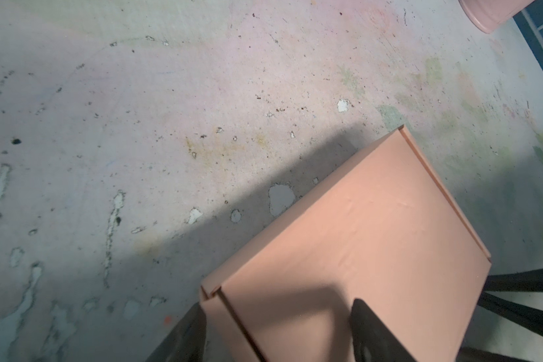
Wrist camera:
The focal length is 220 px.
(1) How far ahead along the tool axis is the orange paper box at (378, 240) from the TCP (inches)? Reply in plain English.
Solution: The forward distance from the fingertips along the approach axis to the orange paper box is 1.2 inches.
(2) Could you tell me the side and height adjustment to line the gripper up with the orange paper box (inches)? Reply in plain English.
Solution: To center the orange paper box on the tool axis, the gripper moves 2.2 inches right and 0.4 inches up.
